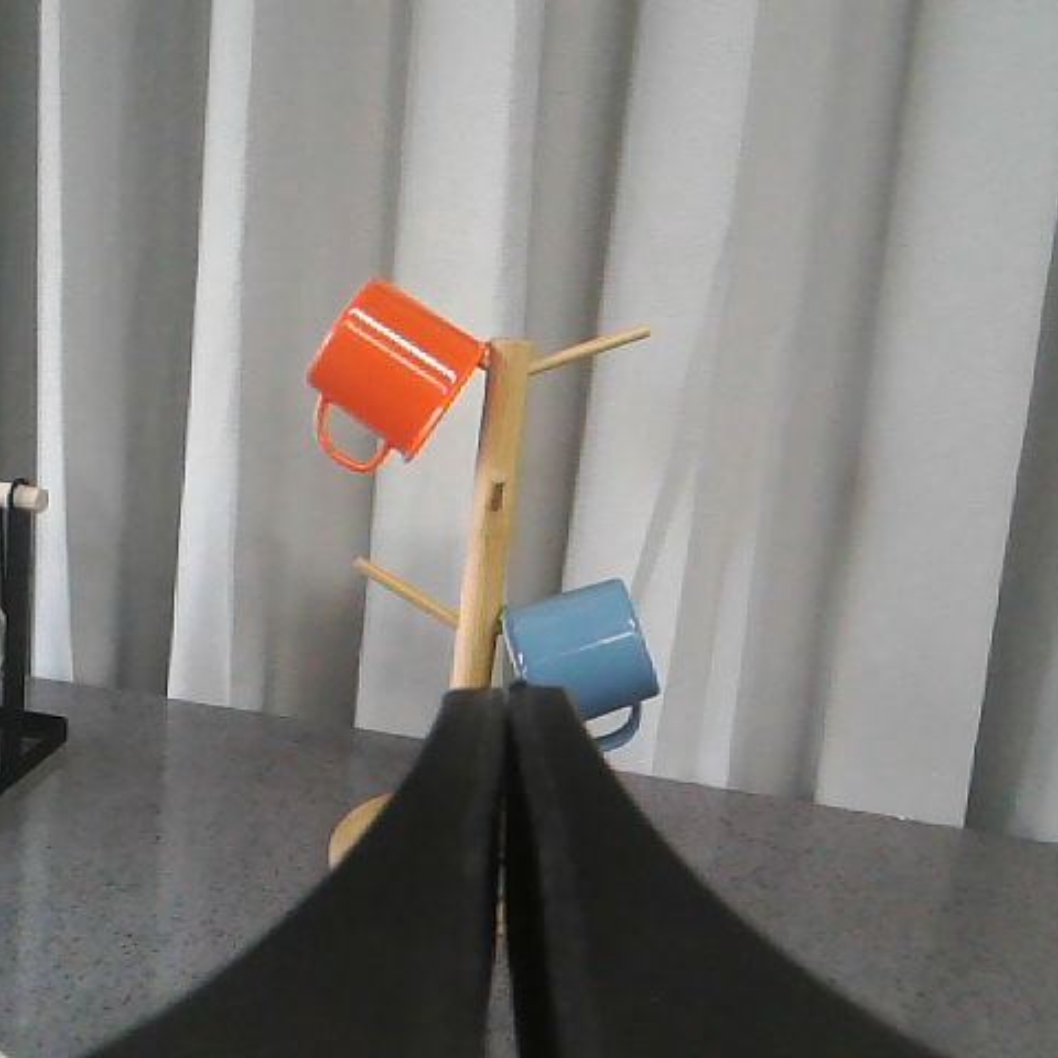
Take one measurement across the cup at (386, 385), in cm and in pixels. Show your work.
Real size: about 6.6 cm
Edges: (325, 345), (437, 419)
Size in pixels = sqrt((437 - 325)^2 + (419 - 345)^2) = 134 px
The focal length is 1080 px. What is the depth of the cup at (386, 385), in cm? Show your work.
Distance = focal length * real size / size in pixels = 1080 * 6.6 / 134 = 53.2 cm
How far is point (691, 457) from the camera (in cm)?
67.6
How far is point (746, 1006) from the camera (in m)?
0.061
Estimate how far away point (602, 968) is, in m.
0.065
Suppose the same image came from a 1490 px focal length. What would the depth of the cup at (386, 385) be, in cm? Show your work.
Distance = focal length * real size / size in pixels = 1490 * 6.6 / 134 = 73.4 cm
